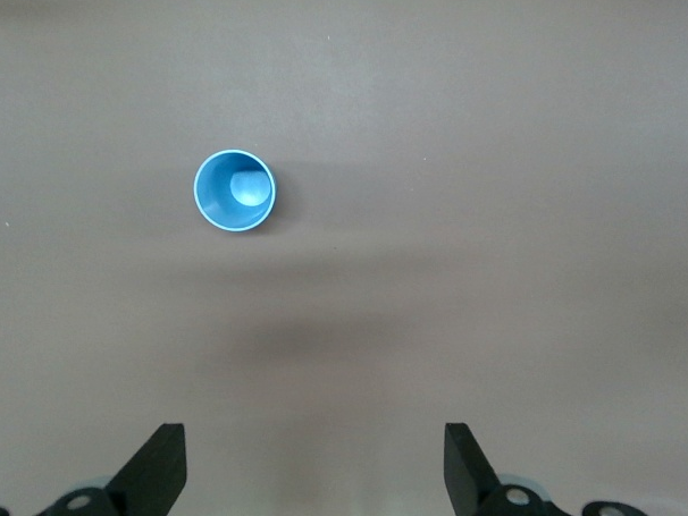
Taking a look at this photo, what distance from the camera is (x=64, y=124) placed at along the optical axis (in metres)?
0.495

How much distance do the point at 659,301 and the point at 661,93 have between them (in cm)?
26.4

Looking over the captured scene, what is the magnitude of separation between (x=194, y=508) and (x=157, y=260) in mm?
369

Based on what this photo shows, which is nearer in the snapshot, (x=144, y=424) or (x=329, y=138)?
(x=329, y=138)

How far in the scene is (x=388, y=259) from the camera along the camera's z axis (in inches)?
21.77

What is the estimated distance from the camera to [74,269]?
0.535 metres

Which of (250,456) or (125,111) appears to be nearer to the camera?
(125,111)

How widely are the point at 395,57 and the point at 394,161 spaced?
0.115 m

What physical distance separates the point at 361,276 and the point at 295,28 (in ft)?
0.965

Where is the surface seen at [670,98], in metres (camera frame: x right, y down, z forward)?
(0.389, -0.191, 0.523)

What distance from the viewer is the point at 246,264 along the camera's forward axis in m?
0.546

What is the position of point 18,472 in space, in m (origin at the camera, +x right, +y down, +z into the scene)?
(-0.448, 0.295, 0.596)

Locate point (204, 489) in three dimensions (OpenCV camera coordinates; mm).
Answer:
(-198, 330, 616)

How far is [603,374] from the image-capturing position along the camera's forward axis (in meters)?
0.602

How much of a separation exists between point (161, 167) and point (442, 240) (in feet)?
1.141

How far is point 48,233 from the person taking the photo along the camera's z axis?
1.715 ft

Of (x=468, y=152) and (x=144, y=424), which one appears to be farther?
(x=144, y=424)

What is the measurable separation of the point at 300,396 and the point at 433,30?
0.479m

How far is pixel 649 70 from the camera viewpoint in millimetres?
515

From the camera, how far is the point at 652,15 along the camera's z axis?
501 mm

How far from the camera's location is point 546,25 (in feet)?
1.633
